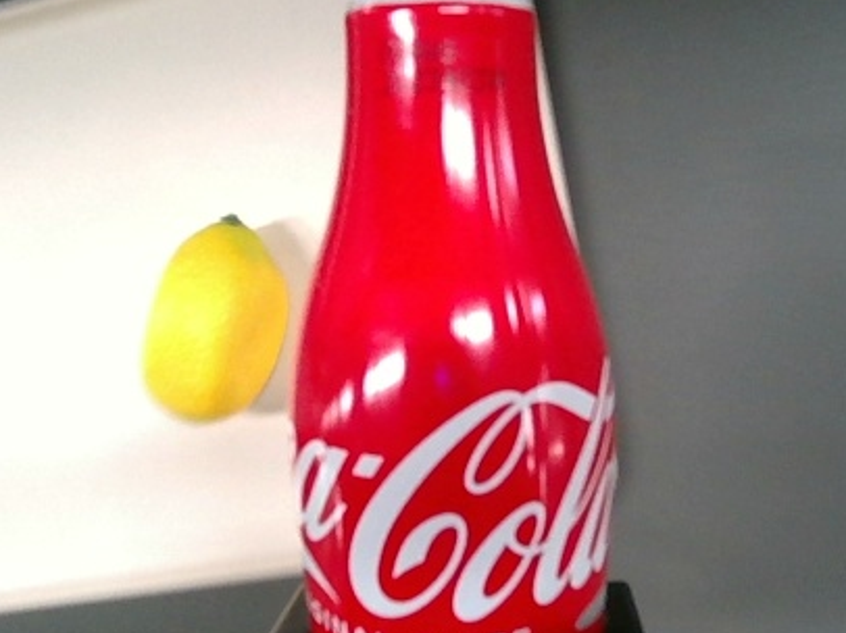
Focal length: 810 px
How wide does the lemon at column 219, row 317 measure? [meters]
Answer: Around 0.050 meters
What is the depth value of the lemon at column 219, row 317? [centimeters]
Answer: Around 29.7 centimeters
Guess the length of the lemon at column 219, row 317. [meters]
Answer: Around 0.080 meters
